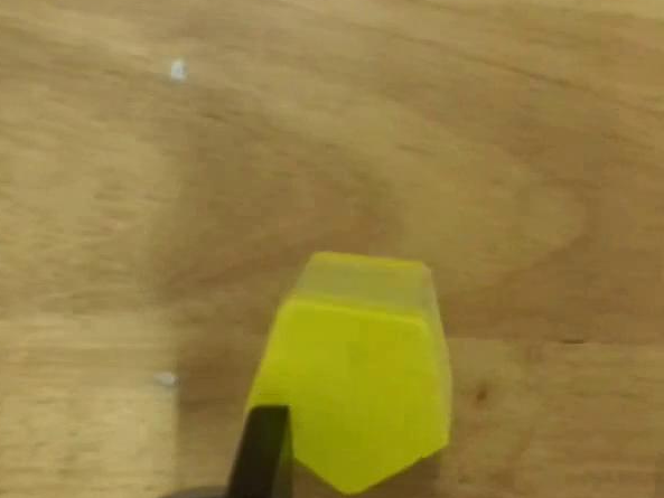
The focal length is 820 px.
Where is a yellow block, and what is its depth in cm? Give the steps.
Pixel: (355, 353)
Edges: (258, 367), (450, 380)
Apparent size = √((450 − 258)² + (380 − 367)²) = 192 px
Physical size ≈ 3.7 cm
Depth = focal length × physical size / apparent size = 820 × 3.7 / 192 = 15.8 cm
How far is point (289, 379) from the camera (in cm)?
15.5
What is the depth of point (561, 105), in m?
0.198
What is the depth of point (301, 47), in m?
0.190
